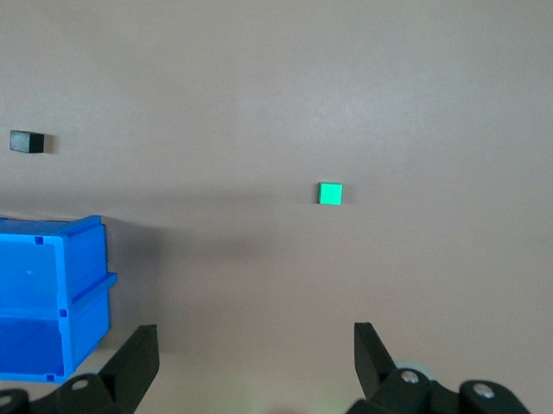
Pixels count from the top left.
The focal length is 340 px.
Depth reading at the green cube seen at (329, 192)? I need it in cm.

about 58.2 cm

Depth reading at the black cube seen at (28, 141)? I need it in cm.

about 59.1 cm

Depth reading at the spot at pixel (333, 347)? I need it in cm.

about 66.5 cm

